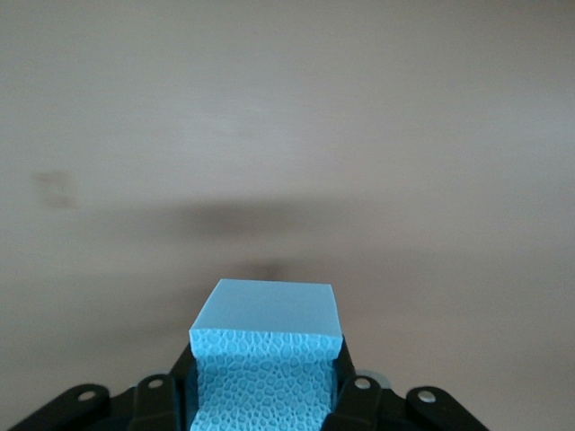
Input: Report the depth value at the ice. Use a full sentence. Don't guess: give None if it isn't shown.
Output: None
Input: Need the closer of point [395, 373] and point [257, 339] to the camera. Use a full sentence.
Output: Out of point [395, 373] and point [257, 339], closest to the camera is point [257, 339].
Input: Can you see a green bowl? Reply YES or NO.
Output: NO
